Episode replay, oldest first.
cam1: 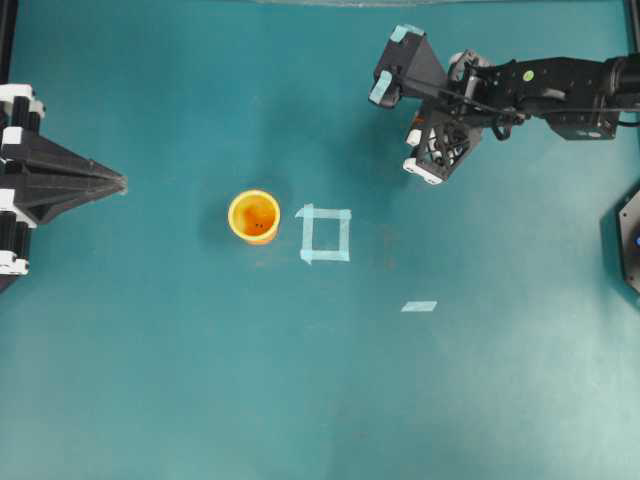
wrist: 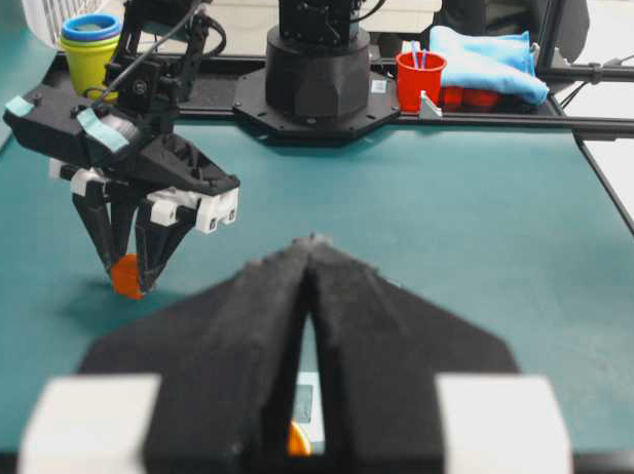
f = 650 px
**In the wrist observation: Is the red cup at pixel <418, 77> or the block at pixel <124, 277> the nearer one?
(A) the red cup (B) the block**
(B) the block

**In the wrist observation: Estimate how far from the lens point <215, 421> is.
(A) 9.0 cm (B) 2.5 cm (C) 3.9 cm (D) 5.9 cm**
(D) 5.9 cm

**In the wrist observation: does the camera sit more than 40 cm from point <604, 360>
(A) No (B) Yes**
(B) Yes

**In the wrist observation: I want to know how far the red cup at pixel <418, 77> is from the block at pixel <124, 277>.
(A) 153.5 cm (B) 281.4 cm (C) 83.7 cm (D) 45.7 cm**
(D) 45.7 cm

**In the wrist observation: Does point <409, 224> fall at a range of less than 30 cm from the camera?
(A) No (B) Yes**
(A) No

